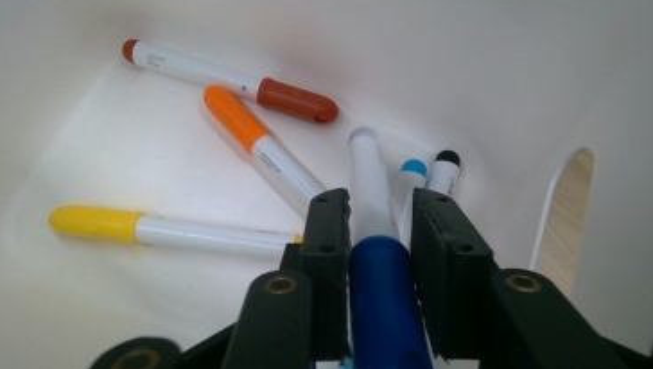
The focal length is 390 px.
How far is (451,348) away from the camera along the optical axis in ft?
0.245

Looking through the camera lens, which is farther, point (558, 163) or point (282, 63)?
point (282, 63)

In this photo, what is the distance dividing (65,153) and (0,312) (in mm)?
89

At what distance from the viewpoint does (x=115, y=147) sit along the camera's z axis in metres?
0.231

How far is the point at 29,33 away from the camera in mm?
201

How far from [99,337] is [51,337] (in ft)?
0.078

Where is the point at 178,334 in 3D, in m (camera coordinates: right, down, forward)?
(-0.076, 0.077, 0.201)

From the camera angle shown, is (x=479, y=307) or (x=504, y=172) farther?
(x=504, y=172)

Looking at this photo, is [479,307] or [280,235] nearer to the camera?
[479,307]

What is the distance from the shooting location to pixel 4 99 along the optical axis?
201mm

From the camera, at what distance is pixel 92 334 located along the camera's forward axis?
0.665ft

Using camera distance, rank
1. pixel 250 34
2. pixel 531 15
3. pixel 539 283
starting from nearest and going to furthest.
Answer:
pixel 539 283 → pixel 531 15 → pixel 250 34

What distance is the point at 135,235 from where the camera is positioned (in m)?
0.207

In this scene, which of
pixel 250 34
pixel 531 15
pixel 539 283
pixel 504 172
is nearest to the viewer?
pixel 539 283

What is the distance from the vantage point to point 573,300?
0.336ft

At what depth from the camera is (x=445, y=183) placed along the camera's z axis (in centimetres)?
21.3

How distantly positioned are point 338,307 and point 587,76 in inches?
4.87

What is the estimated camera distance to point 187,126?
0.237 meters

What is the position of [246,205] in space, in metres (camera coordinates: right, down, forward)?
(-0.045, 0.012, 0.223)

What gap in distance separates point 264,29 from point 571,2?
14.5 centimetres

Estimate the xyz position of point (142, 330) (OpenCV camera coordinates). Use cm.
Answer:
(-9.4, 7.5, 20.2)

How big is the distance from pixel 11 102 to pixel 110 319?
0.395 feet

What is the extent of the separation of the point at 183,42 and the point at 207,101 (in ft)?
0.138
